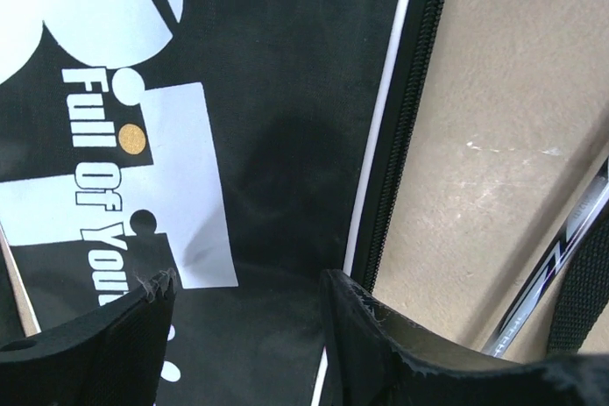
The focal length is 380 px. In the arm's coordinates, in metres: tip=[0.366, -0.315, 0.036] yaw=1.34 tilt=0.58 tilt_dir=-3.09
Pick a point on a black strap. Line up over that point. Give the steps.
Black strap: at (598, 263)
Going straight down, the gripper lands at: (260, 269)
Gap right in the picture ≈ 0.130 m
Gap up in the picture ≈ 0.008 m
Picture right, in the arm's axes = (cos(yaw), sin(yaw)) = (cos(1.34), sin(1.34)) = (0.229, 0.973)
Picture up, in the arm's axes = (-sin(yaw), cos(yaw)) = (-0.973, 0.229)
Move = gap right × picture right + gap up × picture up = 0.130 × (0.229, 0.973) + 0.008 × (-0.973, 0.229) = (0.022, 0.128) m
New position = tip + move = (0.366, -0.315) + (0.022, 0.128) = (0.388, -0.187) m
Length of the move = √(0.022² + 0.128²) = 0.130 m
Lined up before moving (within 0.02 m)? 0.130 ≥ 0.02, so no
